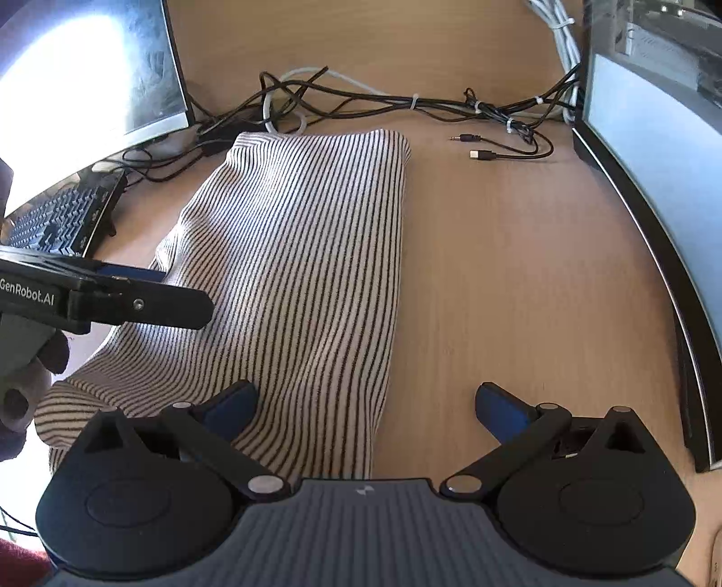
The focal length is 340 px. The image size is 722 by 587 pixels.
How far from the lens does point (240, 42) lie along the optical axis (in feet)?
1.031

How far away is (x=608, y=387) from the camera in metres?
0.138

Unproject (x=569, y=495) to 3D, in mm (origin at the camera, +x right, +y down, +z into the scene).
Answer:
(37, 33, 48)

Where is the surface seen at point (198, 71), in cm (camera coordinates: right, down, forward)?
(-24.3, -34.8, 34.8)

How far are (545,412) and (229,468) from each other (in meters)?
0.082

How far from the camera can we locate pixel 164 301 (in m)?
0.114

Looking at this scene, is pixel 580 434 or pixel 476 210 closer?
pixel 580 434

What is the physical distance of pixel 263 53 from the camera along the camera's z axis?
1.073ft

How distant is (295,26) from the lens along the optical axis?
11.67 inches

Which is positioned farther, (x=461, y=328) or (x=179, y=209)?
(x=179, y=209)

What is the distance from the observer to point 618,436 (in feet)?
0.228

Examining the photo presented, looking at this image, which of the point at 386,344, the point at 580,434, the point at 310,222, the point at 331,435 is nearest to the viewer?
the point at 580,434

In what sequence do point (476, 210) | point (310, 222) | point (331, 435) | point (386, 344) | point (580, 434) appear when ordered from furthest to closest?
point (476, 210)
point (310, 222)
point (386, 344)
point (331, 435)
point (580, 434)

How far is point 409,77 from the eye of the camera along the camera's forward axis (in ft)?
1.090

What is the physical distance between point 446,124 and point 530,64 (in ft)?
0.452

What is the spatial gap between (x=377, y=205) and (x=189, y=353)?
130mm

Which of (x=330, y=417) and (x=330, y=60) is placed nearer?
(x=330, y=417)

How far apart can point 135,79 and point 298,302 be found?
276 millimetres

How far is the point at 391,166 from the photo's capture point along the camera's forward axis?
213 millimetres

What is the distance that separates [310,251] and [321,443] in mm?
99

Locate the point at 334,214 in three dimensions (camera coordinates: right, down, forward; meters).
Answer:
(-0.020, -0.057, 0.188)

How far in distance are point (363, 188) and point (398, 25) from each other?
26.7 cm

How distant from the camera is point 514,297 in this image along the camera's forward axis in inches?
7.09
